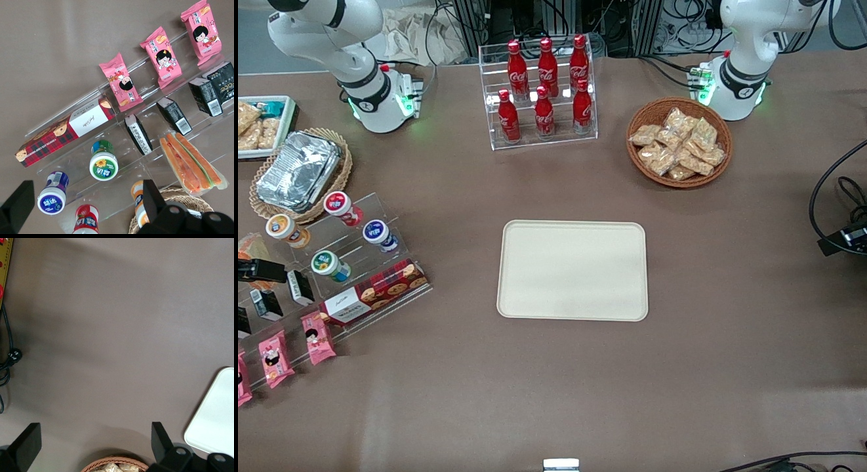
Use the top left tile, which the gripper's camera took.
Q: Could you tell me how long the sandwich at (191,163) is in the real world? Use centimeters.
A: approximately 12.0 centimeters
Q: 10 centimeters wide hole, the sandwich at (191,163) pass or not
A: yep
